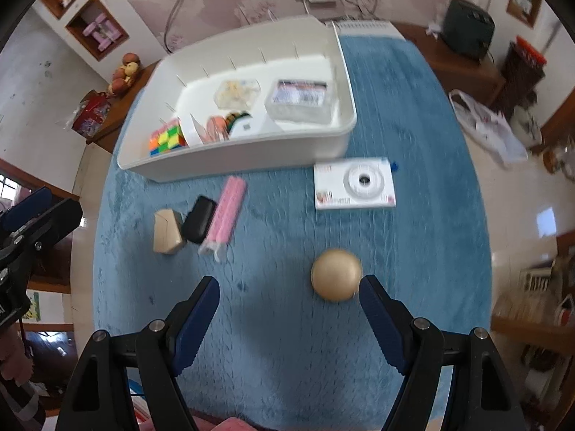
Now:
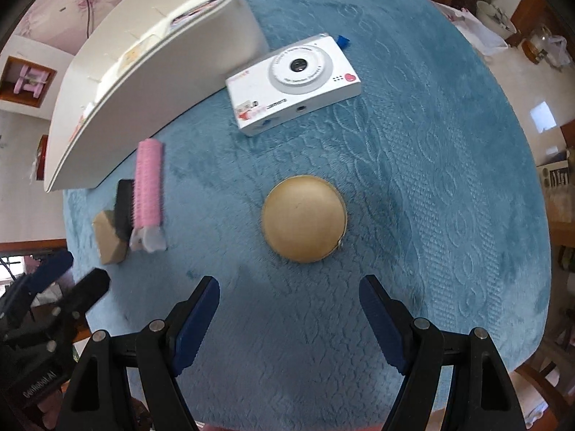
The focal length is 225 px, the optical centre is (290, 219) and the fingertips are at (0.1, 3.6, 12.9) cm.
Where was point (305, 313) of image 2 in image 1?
[317, 333]
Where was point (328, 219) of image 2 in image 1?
[350, 279]
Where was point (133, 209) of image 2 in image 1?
[210, 225]
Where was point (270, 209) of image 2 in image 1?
[318, 263]
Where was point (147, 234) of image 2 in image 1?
[219, 248]
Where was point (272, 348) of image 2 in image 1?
[284, 352]
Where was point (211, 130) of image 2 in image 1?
[289, 194]
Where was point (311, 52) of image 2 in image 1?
[374, 172]
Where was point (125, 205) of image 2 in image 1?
[200, 217]
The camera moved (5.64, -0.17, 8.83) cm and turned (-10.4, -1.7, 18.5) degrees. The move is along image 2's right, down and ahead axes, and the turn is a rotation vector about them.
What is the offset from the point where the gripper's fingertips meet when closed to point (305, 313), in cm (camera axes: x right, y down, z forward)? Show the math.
Same point in image 1: (317, 333)
Lens distortion: too large to triangulate
Depth ≈ 15.2 cm
Right of the camera ≈ 1.1 cm
Down from the camera ≈ 6.8 cm
Offset = (right, down, depth) - fingertips = (1.1, 6.8, 15.2) - (0.1, 3.6, 12.9) = (1.0, 3.2, 2.3) cm
Between the fingers? no
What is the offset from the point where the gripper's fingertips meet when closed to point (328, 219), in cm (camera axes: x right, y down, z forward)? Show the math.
Same point in image 1: (350, 279)
Lens distortion: too large to triangulate
Depth ≈ 13.1 cm
Right of the camera = (x - centre x) × depth / focal length = (328 - 290) × 13.1 / 225 = 2.2 cm
Down from the camera = (y - centre y) × depth / focal length = (219 - 219) × 13.1 / 225 = 0.0 cm
Offset = (right, down, depth) - fingertips = (2.2, 0.0, 13.1) - (0.1, 3.6, 12.9) = (2.1, -3.6, 0.2) cm
Between the fingers? no
